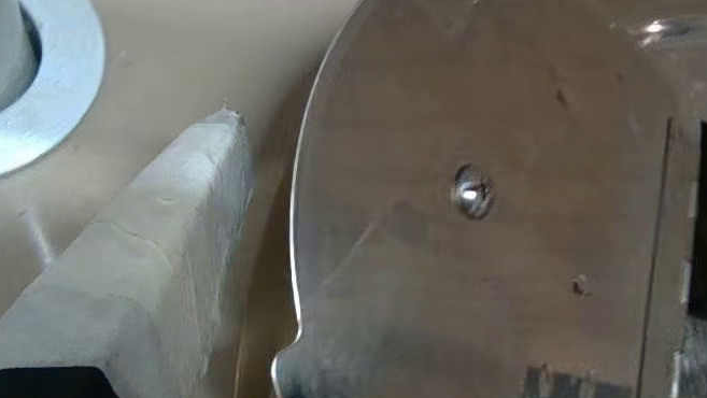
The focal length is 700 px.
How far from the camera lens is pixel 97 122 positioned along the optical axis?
0.159 meters

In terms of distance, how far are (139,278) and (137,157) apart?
72mm

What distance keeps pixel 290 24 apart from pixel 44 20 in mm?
54

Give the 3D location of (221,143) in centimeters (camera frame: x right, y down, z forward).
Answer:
(-2.2, -0.9, 12.1)

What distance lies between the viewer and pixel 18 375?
0.080 meters

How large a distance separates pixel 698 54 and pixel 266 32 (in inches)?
5.23

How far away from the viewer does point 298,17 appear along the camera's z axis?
0.180m

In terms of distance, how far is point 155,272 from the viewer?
0.094 metres

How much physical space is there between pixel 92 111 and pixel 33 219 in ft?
0.086

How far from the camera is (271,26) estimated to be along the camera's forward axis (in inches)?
6.99

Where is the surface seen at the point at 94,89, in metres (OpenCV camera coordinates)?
(-0.056, -0.024, 0.161)

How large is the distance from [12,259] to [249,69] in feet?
0.212

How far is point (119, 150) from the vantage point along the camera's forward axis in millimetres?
158

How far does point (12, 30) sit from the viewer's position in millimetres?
143

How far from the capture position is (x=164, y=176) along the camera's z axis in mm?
111

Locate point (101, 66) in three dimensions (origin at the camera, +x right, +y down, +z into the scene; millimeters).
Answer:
(-55, -30, 163)

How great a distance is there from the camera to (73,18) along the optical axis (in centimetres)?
16.5
